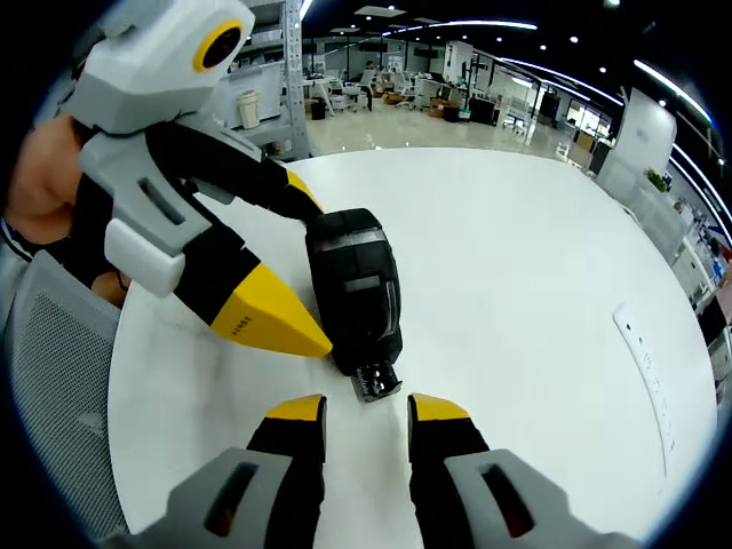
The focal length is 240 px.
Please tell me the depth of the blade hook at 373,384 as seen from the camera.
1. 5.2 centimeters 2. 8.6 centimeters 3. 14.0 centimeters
3
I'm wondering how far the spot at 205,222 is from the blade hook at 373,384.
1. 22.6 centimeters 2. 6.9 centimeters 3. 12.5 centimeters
3
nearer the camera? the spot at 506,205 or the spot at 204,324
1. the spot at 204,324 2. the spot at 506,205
1
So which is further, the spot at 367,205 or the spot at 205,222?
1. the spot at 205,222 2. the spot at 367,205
2
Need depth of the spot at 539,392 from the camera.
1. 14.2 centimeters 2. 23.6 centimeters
1
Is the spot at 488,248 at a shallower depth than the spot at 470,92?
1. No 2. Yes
2
